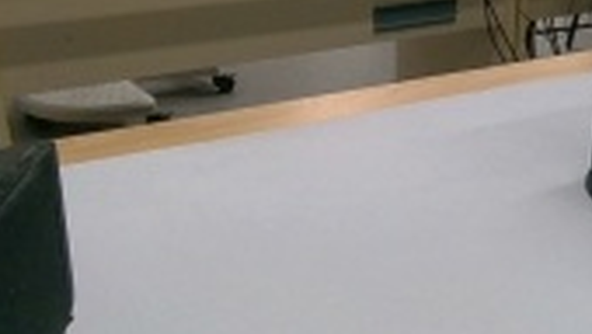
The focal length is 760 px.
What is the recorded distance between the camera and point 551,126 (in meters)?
0.482

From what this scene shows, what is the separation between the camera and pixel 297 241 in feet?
1.199

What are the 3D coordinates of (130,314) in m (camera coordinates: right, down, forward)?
(-0.067, 0.060, 0.319)

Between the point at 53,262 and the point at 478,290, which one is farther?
the point at 478,290

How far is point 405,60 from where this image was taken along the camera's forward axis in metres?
2.133

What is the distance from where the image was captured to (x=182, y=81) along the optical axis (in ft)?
7.876

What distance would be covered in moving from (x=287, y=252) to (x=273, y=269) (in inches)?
0.58

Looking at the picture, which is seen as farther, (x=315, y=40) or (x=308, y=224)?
(x=315, y=40)

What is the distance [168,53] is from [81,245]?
3.973ft

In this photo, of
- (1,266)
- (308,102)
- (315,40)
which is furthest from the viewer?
(315,40)

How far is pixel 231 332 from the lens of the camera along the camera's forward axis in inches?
12.05

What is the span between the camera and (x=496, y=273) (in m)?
0.333

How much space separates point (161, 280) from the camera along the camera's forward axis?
13.48 inches

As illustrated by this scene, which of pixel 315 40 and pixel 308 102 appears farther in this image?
pixel 315 40

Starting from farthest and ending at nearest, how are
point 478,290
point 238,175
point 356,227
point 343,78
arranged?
point 343,78
point 238,175
point 356,227
point 478,290

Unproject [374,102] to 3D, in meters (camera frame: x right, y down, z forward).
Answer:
(0.060, -0.050, 0.573)

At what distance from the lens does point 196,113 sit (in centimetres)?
214.8

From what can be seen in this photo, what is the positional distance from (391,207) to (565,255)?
9.1 centimetres

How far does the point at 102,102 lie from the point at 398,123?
5.404ft

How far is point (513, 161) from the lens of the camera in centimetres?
43.4

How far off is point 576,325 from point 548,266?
0.044m

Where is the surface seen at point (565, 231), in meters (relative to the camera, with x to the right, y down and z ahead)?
(0.132, 0.031, 0.362)

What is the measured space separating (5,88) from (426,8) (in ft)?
2.962
